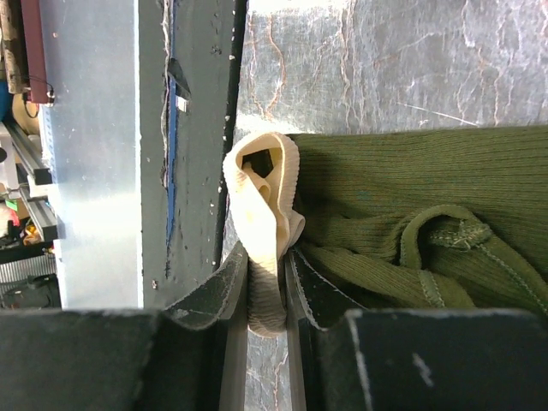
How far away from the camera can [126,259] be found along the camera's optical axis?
357 millimetres

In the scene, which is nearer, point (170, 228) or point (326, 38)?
point (326, 38)

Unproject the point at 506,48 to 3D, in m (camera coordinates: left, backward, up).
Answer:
(-0.065, -0.093, 0.044)

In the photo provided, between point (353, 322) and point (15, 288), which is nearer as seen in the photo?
point (353, 322)

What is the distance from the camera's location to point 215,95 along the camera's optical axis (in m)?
0.20

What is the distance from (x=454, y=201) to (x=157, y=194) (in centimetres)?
22.5

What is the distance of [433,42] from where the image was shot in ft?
0.35

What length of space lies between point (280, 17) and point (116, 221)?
0.29m

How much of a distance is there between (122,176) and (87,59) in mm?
135

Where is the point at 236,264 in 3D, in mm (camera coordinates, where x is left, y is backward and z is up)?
(12, -117, -20)

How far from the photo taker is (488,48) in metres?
0.10

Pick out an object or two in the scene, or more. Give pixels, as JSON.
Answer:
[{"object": "cream band", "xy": [264, 193]}]

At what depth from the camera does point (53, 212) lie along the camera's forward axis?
640mm

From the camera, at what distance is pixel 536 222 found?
0.287ft

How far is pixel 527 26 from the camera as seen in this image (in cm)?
8.9

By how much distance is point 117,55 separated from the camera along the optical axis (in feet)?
0.94

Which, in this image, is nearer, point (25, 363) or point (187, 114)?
point (25, 363)

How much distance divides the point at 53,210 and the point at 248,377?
0.58 m
